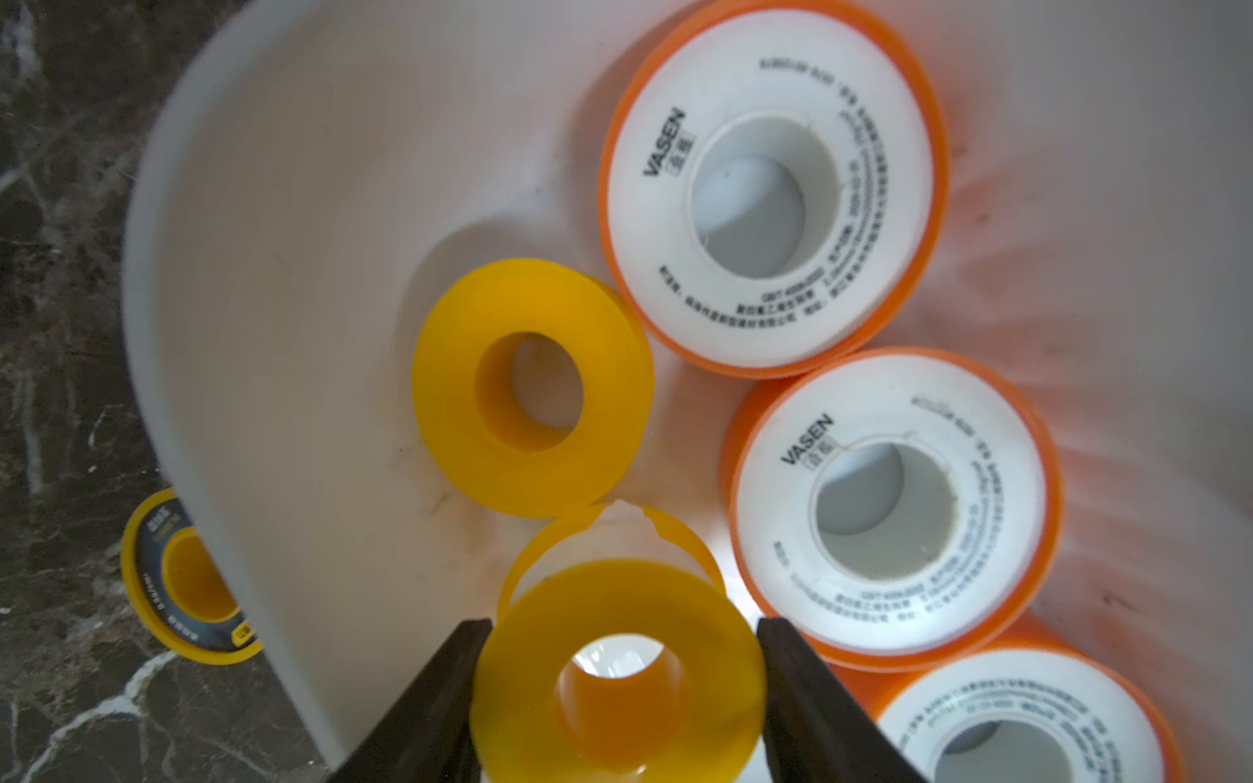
grip width for the plain yellow plastic tape spool near [528, 468] (cm): 5.8
estimated 3D distance, the orange sealing tape spool near [793, 83] to the plain yellow plastic tape spool near [528, 468] (cm): 9.8
camera range to the plain yellow plastic tape spool near [528, 468] (cm): 10.7
